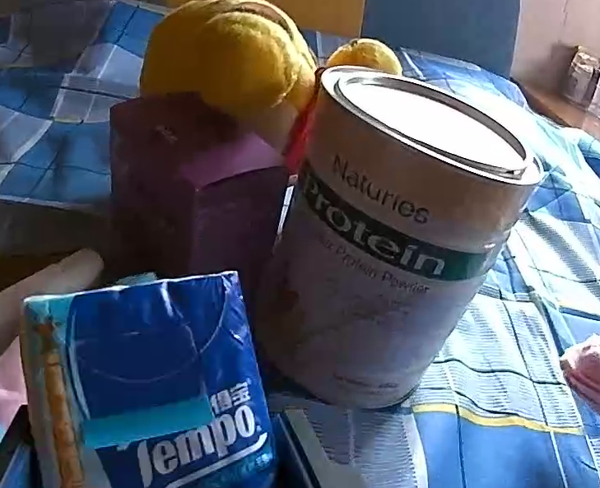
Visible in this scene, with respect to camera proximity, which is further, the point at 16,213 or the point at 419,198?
the point at 16,213

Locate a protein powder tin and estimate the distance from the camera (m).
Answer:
[395, 237], 0.231 m

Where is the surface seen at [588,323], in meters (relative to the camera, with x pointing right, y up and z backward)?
(0.304, -0.070, -0.457)

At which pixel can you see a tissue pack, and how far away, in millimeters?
(165, 434), 88 millimeters

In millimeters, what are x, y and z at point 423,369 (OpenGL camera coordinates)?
(79, -75, -301)

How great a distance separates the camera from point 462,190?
0.214 m

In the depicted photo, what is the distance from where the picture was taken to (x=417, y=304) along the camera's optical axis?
249mm

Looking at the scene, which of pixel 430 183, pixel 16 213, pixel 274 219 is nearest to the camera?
pixel 430 183

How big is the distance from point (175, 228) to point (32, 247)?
0.152 meters

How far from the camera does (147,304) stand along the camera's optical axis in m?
0.096

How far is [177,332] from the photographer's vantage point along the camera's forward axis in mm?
96

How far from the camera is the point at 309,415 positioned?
0.280m

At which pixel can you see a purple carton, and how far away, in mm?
(197, 204), 230 mm

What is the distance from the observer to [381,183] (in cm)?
22.3

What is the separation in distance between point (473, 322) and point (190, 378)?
35.0 centimetres

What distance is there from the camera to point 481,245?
23.6 cm

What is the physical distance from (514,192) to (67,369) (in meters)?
0.205

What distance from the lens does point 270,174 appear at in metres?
0.253

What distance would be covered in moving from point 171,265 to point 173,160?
0.193ft
